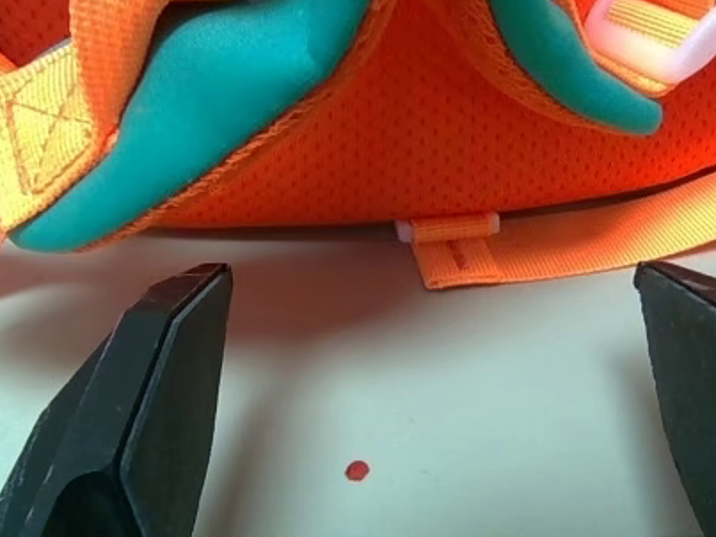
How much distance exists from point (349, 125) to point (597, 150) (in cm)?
6.1

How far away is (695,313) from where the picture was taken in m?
0.106

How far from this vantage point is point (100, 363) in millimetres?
95

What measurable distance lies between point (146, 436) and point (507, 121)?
103 mm

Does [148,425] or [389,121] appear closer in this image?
[148,425]

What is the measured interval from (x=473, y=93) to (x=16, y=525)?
11.4cm

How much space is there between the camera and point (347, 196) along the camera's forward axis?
16.1 cm

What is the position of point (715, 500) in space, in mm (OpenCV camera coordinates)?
(50, 32, 97)

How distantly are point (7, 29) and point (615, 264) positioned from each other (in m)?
0.144

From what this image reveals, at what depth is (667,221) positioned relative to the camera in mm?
174

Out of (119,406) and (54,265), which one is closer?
(119,406)

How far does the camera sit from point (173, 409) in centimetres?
9.6

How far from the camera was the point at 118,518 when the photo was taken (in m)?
0.081

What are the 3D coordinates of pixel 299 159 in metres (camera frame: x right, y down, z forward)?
(-0.013, -0.024, 0.152)

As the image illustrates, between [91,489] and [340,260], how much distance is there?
0.331 feet

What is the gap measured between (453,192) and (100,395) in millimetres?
99

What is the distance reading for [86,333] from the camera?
6.14 inches

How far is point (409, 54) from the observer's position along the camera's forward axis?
0.139 m

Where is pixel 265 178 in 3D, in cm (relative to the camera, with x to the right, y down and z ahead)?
(-2.0, -2.0, 15.4)

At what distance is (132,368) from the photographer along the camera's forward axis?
0.305 feet

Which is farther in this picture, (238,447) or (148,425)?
(238,447)
